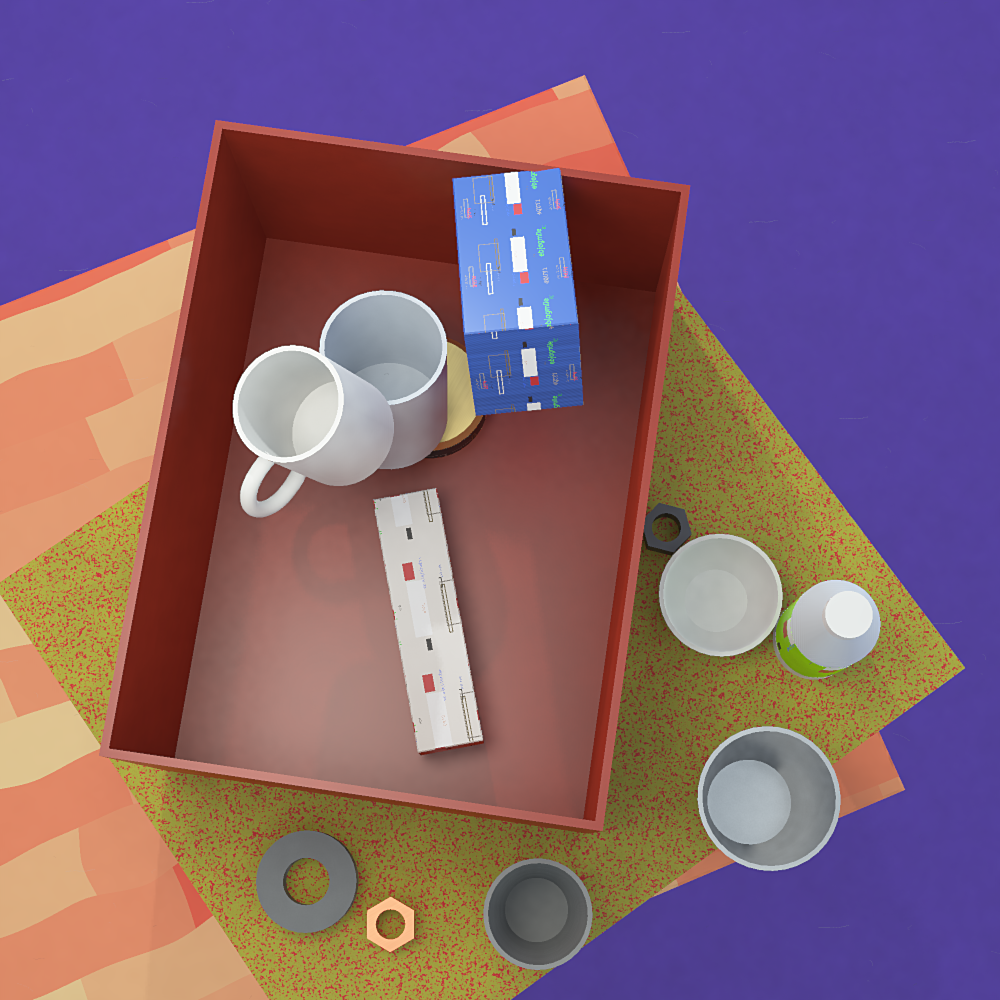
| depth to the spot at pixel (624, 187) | 1.19 m |
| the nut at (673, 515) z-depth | 1.35 m |
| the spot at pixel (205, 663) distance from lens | 1.35 m |
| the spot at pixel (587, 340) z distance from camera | 1.39 m |
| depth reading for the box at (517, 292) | 1.13 m |
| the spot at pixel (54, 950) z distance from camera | 1.32 m |
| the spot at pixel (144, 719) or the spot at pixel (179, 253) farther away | the spot at pixel (179, 253) |
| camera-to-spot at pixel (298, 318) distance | 1.39 m |
